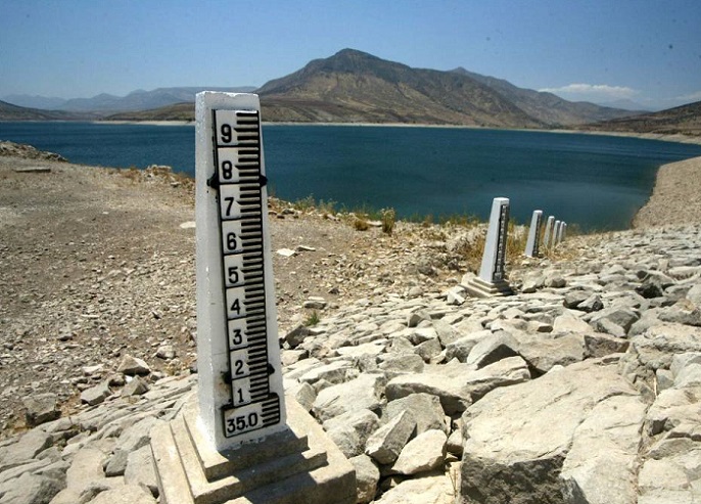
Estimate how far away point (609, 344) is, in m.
3.824
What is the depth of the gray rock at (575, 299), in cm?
567.4
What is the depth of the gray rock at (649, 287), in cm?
576.2
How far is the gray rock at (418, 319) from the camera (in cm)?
638.9
